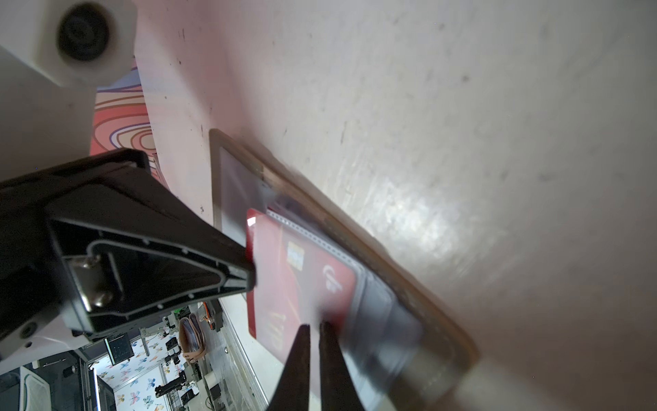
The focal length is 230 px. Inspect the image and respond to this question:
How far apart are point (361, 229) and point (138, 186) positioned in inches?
4.20

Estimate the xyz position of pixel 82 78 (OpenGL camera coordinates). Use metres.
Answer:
(-0.083, 0.042, -0.081)

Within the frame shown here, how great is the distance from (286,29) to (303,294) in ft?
0.306

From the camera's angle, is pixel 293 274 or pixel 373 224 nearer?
pixel 373 224

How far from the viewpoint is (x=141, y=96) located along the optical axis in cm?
46.5

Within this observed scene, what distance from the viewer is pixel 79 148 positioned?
0.114 metres

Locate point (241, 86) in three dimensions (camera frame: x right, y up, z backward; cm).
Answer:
(-3.7, 5.6, -11.5)

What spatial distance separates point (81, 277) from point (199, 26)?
139 mm

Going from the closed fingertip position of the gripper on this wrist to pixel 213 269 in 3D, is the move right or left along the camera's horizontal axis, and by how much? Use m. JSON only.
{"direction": "left", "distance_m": 0.047}

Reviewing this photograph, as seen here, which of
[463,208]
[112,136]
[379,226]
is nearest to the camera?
[463,208]

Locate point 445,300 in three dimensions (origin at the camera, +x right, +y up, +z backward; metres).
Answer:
(0.035, -0.024, -0.062)

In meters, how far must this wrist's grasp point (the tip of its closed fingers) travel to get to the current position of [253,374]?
0.244

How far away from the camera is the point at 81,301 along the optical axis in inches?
3.94

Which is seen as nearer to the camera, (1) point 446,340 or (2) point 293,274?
(1) point 446,340

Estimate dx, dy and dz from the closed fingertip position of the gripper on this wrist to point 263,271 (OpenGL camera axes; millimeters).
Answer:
(-24, 21, -15)

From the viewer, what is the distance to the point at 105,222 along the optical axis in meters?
0.090

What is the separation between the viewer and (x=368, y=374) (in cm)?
8.3

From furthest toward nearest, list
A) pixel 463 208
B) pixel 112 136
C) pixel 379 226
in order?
pixel 112 136 > pixel 379 226 > pixel 463 208

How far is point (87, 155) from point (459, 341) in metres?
0.179

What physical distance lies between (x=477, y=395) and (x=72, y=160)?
0.186m

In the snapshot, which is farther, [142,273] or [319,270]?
[142,273]

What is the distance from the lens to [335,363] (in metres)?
0.070

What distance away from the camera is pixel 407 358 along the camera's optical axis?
7.1 centimetres

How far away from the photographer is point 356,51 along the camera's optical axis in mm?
61

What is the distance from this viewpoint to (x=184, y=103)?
8.28 inches

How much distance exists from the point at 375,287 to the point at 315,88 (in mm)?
64

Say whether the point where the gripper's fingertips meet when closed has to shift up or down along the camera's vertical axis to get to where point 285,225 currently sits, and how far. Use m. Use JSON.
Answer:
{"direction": "up", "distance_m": 0.043}
